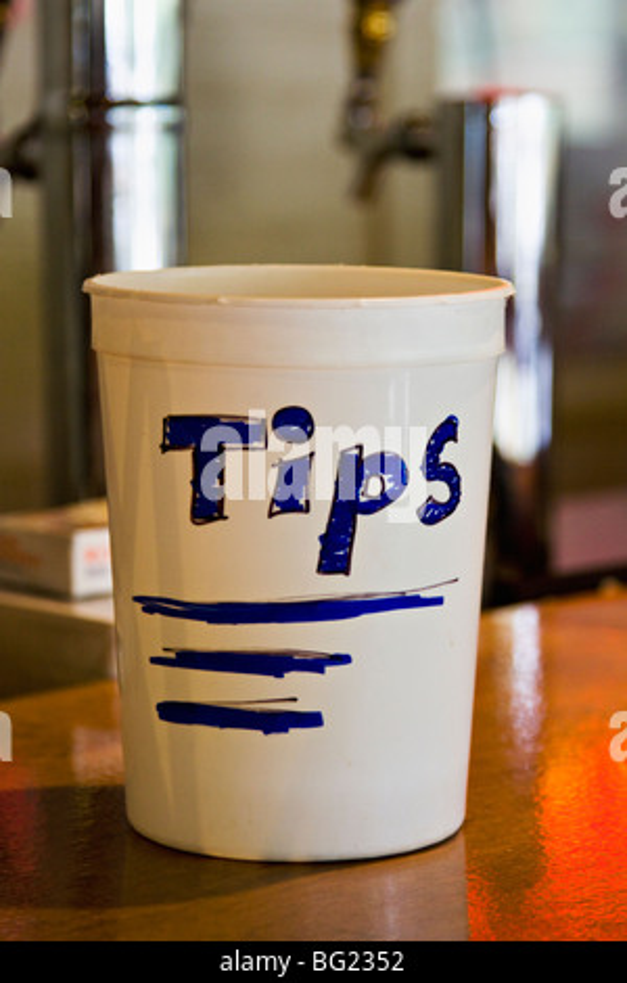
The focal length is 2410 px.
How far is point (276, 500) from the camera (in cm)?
66.7
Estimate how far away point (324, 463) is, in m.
0.665
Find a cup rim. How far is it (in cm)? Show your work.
Pixel: (302, 298)
Opposite edges: (84, 285), (515, 289)
Apparent span = sqrt((515 - 84)**2 + (289 - 285)**2) = 431 px
True span ~ 13.0 cm
Depth = focal length * true span / apparent span = 2410 * 13.0 / 431 = 72.7 cm
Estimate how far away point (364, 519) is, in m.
0.671
